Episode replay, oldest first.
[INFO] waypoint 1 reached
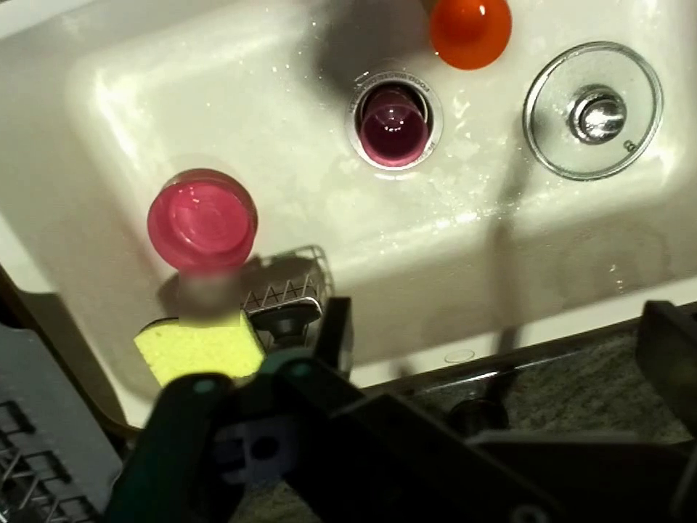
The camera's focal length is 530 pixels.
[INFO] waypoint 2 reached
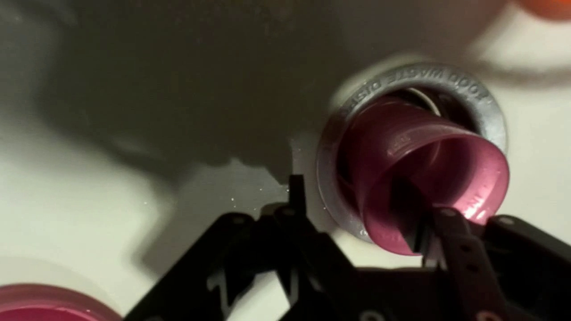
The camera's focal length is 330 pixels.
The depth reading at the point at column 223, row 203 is 0.18 m.
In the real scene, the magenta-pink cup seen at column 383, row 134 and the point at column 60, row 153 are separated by 0.16 m, point to point.
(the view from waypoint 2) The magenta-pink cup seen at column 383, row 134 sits 0.16 m from the camera.
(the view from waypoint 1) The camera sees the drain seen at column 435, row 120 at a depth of 0.61 m.
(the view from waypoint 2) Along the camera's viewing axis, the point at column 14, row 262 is 0.18 m out.
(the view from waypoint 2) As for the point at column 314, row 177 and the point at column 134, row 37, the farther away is the point at column 314, row 177.
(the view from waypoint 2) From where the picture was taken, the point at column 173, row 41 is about 0.15 m away.
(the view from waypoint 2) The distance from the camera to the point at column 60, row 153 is 0.16 m.
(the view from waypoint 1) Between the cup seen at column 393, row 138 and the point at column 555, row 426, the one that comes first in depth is the point at column 555, row 426.
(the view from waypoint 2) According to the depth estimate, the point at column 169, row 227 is 0.18 m from the camera.
